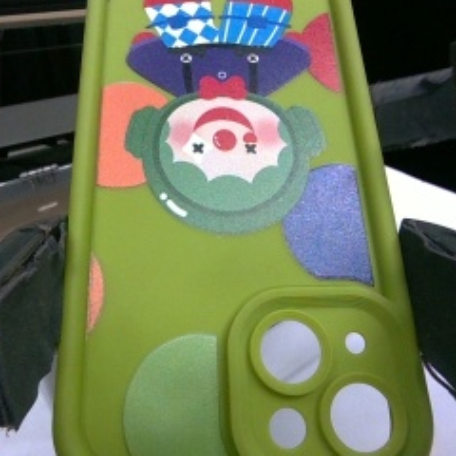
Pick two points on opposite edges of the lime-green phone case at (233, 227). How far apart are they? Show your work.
True span ≈ 6.8 cm
Opposite edges: (69, 227), (394, 227)
Apparent span = 394 − 69 = 325 px
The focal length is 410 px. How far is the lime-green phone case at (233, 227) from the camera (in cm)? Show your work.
Depth = focal length × true span / apparent span = 410 × 6.8 / 325 = 8.6 cm
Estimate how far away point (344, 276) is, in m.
0.09
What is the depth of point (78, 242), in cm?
8.5
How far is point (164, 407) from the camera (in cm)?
7.6
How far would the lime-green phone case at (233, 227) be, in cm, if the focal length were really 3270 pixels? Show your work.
Depth = focal length × true span / apparent span = 3270 × 6.8 / 325 = 68.4 cm
